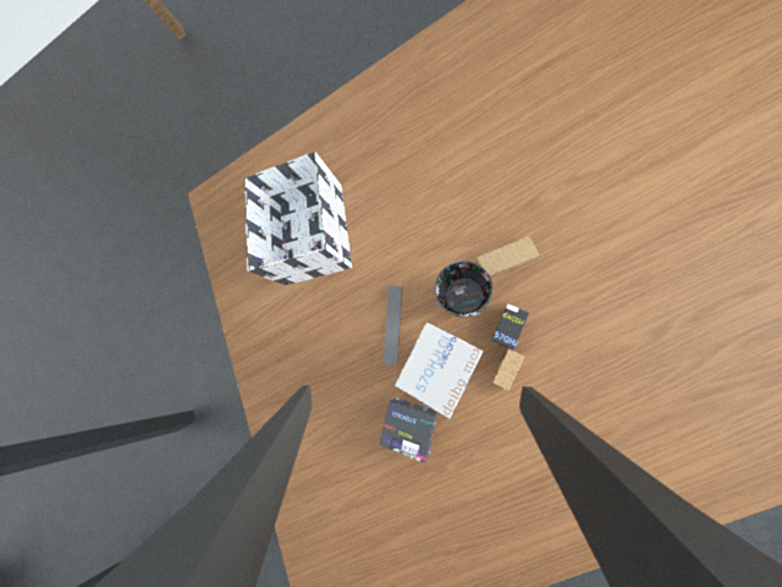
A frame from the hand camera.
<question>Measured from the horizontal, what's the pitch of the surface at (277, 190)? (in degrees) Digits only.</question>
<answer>90</answer>
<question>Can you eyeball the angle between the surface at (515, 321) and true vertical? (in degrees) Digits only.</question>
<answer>90</answer>
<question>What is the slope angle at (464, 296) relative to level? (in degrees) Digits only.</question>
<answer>0</answer>
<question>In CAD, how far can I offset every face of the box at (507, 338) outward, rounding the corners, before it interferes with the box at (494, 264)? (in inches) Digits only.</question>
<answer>2.0</answer>
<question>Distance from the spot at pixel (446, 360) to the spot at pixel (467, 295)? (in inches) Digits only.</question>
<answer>7.4</answer>
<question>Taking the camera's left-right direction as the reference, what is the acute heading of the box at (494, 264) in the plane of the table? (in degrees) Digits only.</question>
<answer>19</answer>
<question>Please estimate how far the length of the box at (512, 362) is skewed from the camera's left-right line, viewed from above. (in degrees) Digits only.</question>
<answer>62</answer>
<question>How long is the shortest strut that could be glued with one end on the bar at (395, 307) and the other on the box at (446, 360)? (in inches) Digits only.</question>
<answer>1.7</answer>
